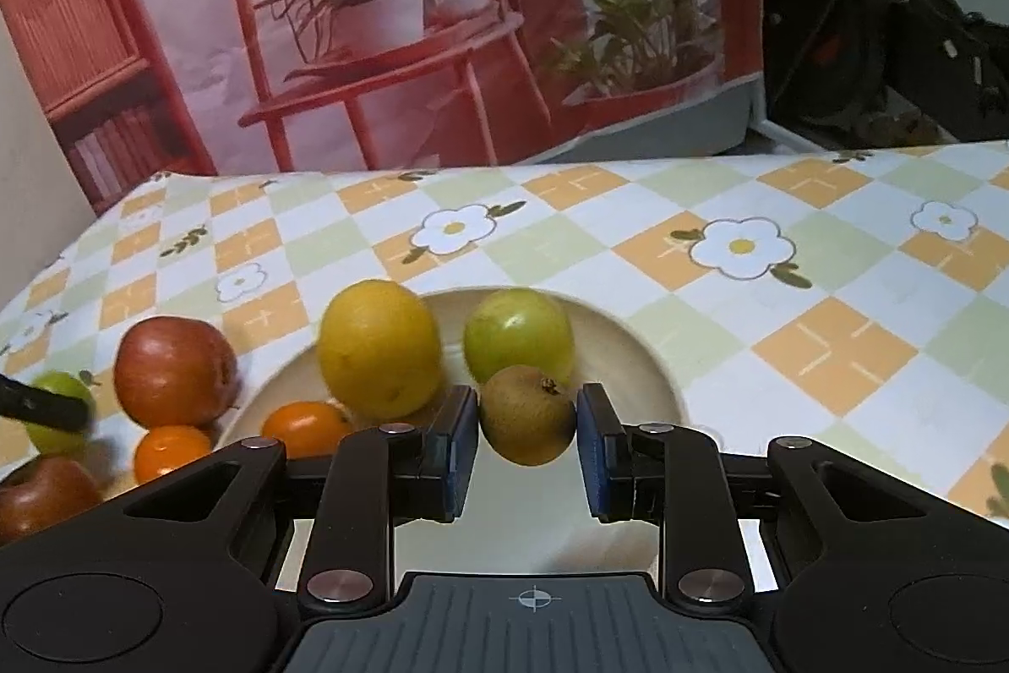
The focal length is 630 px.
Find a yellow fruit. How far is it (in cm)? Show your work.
Pixel: (379, 350)
Edges: (320, 365), (439, 335)
Span in the image = √((439 − 320)² + (365 − 335)²) = 123 px
True span ≈ 5.2 cm
Depth = focal length × true span ÷ span in the image = 630 × 5.2 ÷ 123 = 26.6 cm
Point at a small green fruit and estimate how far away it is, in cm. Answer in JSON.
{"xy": [51, 438], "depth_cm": 25.2}
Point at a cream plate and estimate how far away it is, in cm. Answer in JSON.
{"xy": [525, 518], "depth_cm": 21.8}
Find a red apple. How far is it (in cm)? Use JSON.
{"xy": [173, 365], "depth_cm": 26.6}
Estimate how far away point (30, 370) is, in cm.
37.2
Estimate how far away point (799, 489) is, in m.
0.074
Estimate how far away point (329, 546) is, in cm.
6.4
